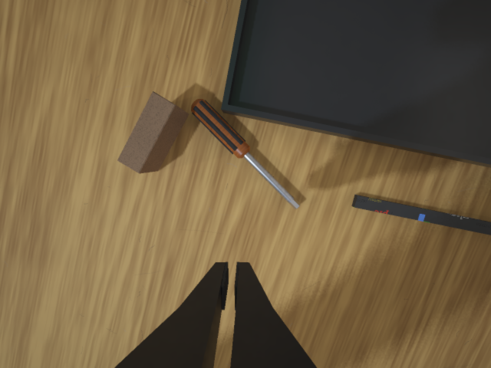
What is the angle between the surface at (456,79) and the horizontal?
0°

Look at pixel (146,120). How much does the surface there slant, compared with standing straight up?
90°

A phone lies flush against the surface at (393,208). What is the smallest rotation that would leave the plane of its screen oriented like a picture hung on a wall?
89°

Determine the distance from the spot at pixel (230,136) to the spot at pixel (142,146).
8 cm

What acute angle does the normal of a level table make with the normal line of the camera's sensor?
7°

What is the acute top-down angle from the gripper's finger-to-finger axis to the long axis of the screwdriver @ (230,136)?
45°

